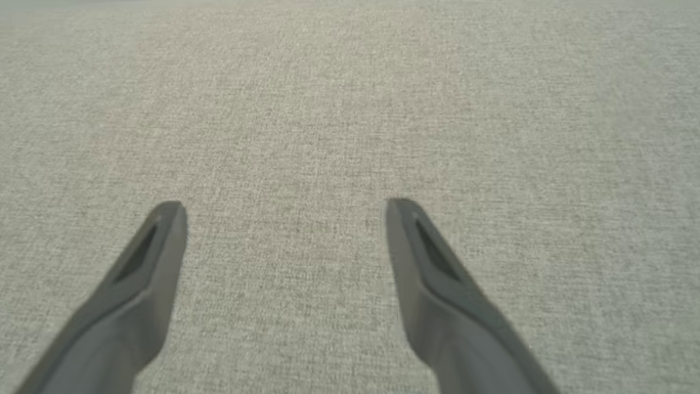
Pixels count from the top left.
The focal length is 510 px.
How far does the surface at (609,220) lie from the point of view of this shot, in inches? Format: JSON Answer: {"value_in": 8.2}
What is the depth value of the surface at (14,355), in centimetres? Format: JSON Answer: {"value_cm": 16.9}
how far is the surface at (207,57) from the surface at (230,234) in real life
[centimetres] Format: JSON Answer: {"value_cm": 14.6}
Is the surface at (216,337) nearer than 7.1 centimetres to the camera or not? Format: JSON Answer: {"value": false}
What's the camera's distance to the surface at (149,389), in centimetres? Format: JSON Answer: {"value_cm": 16.2}
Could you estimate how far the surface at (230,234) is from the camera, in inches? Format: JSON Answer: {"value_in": 8.0}
